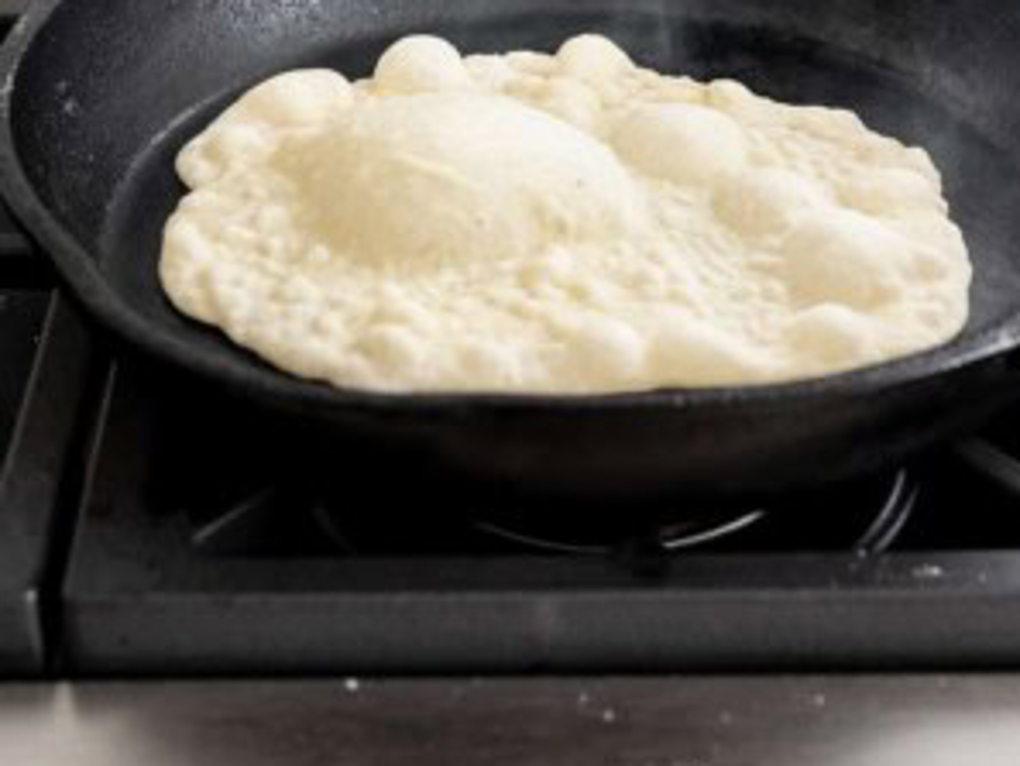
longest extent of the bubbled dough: 22 centimeters
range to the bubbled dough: 109 centimeters
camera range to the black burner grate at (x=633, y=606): 100 centimeters
